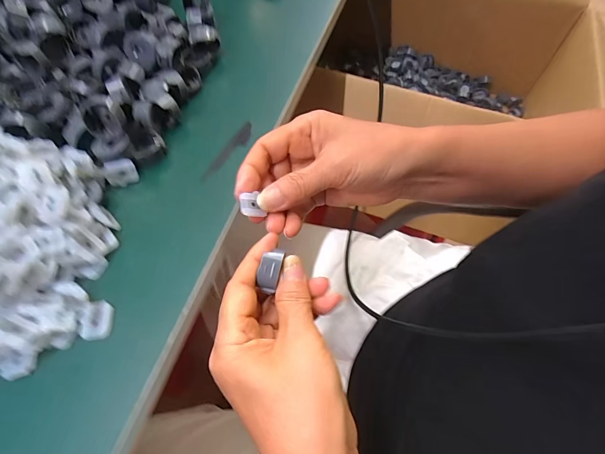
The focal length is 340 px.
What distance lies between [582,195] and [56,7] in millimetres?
437

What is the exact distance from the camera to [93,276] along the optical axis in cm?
22.7

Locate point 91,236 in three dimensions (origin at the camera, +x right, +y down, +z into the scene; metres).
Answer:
(-0.139, 0.006, 0.226)

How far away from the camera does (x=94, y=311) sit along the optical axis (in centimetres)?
21.4

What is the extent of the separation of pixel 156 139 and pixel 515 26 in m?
0.832

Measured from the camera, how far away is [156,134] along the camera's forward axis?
0.281 meters

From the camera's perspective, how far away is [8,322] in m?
0.194

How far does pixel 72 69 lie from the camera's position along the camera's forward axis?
0.309m

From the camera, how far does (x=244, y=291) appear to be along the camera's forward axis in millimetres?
204

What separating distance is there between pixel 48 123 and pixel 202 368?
24.72 inches

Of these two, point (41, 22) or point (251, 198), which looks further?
point (41, 22)

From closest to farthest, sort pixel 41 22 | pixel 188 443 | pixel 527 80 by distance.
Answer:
pixel 41 22 → pixel 188 443 → pixel 527 80

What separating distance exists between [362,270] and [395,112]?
0.725 feet

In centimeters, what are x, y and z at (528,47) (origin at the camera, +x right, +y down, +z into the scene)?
(51.7, -41.0, 78.2)

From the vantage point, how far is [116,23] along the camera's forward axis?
1.063ft

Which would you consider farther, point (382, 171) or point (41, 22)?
point (41, 22)

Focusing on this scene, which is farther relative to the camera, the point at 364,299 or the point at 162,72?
the point at 364,299

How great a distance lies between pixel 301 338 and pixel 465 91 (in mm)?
717

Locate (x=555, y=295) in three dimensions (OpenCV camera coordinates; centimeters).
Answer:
(14.9, 4.0, 20.2)

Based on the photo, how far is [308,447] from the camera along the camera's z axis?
0.524 ft

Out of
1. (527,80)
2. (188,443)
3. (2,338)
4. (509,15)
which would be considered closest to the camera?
(2,338)

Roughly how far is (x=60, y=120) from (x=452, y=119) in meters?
0.437

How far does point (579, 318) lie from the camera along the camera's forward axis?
190 millimetres
